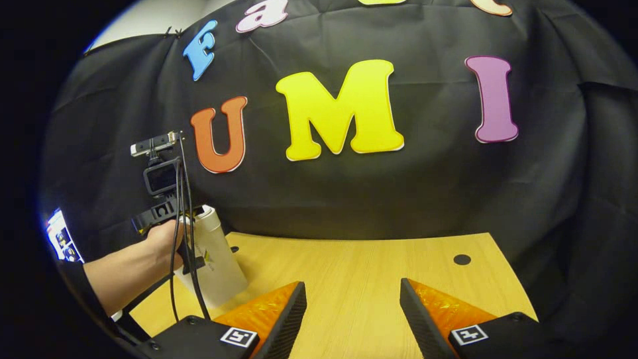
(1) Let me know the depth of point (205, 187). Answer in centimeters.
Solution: Approximately 84.6 centimeters
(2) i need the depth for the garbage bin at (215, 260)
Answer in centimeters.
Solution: Approximately 49.2 centimeters
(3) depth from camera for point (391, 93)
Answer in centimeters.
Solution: Approximately 51.5 centimeters
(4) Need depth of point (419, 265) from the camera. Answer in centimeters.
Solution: Approximately 52.5 centimeters
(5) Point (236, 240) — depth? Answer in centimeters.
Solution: Approximately 84.6 centimeters
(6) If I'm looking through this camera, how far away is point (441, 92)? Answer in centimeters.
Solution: Approximately 46.4 centimeters
